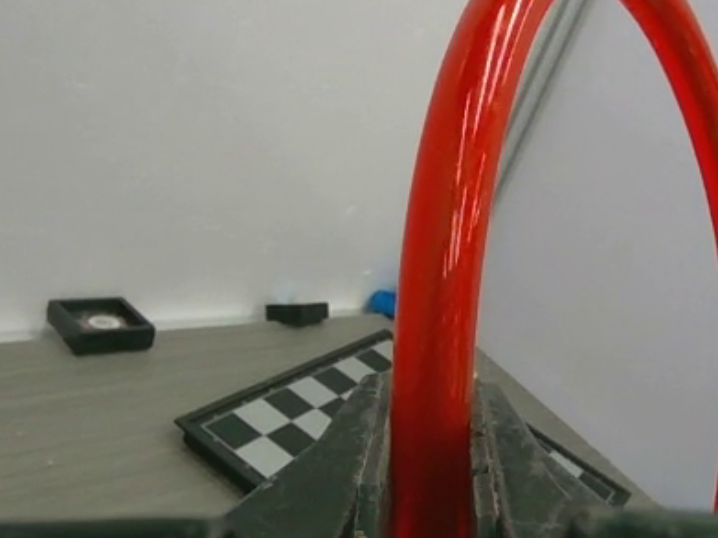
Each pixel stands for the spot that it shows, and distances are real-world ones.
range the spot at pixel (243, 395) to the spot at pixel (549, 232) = 44.1 centimeters
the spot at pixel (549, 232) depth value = 94.2 centimeters
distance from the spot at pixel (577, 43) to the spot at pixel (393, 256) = 33.2 centimeters
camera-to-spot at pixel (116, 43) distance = 64.5 centimeters
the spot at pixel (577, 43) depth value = 91.5 centimeters
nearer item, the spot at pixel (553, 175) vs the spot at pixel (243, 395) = The spot at pixel (243, 395)
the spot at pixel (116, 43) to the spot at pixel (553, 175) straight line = 51.8 centimeters
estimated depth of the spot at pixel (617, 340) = 87.2 centimeters
